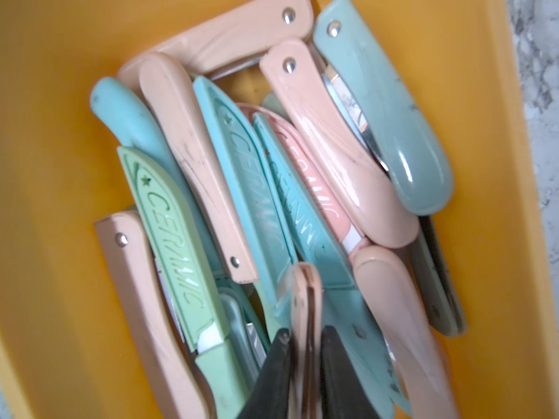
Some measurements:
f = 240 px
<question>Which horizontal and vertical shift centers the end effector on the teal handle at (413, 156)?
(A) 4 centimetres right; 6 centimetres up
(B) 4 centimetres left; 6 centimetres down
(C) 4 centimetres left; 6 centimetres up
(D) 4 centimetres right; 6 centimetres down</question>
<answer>(A)</answer>
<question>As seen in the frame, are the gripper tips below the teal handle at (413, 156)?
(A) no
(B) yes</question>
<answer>(B)</answer>
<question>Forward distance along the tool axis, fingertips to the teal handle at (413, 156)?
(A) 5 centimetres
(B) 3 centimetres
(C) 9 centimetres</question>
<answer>(B)</answer>
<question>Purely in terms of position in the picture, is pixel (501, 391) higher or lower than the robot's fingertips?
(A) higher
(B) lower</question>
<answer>(B)</answer>
